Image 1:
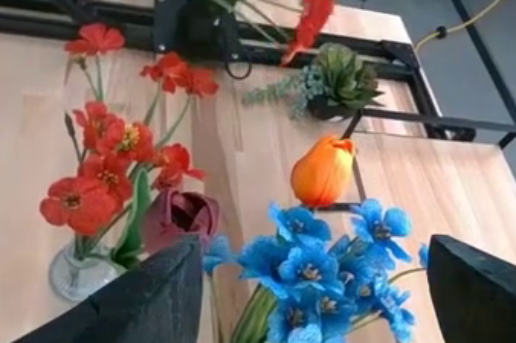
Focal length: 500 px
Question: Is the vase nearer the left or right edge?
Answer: left

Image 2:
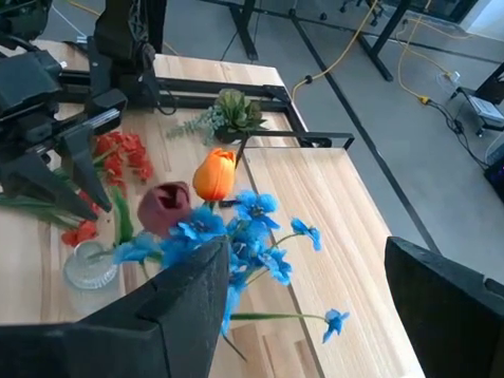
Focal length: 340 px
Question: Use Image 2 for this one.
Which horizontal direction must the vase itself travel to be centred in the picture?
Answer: right

